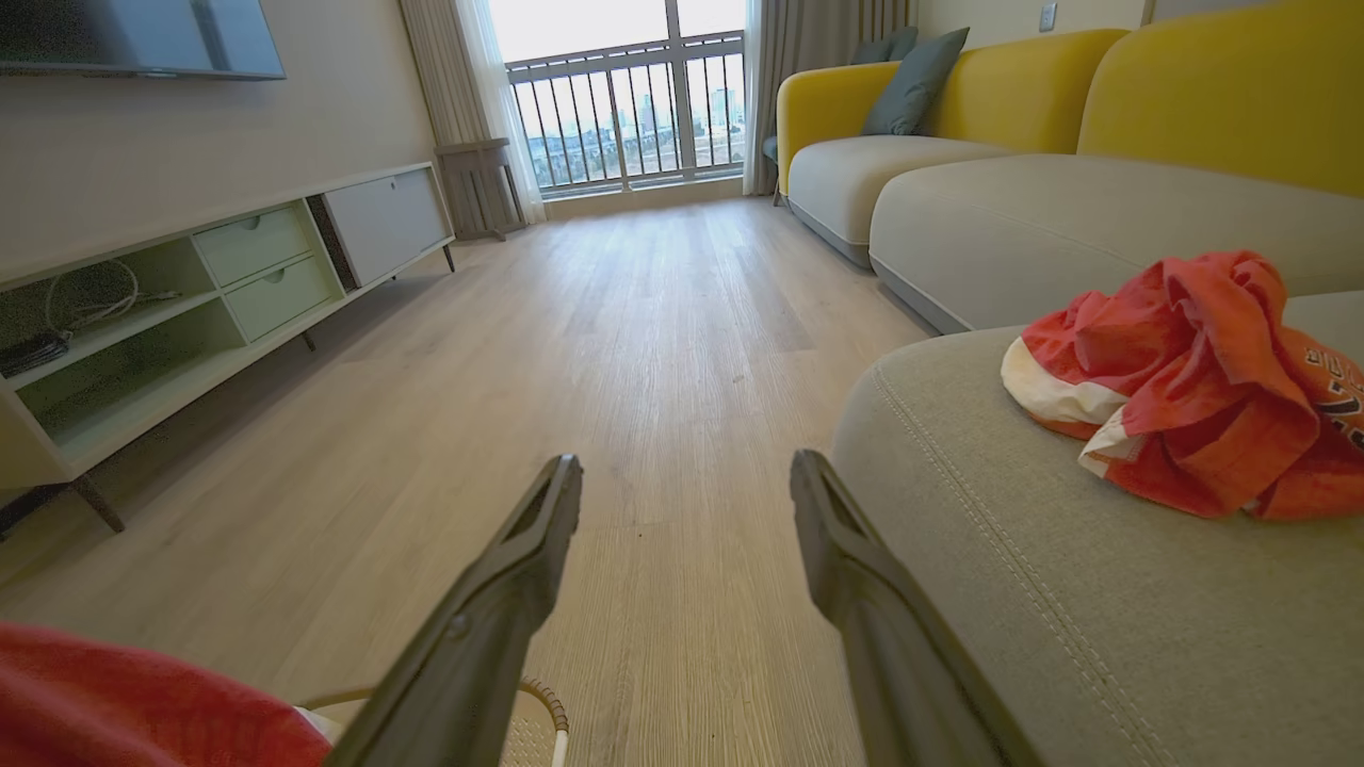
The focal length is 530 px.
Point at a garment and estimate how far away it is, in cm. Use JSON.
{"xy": [1163, 371], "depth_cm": 28.4}
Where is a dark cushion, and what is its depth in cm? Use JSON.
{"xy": [902, 104], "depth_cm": 231.0}
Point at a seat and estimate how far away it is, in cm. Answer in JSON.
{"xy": [845, 168], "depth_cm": 186.9}
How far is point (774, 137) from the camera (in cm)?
335.5
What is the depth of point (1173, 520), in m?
0.263
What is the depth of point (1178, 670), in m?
0.210
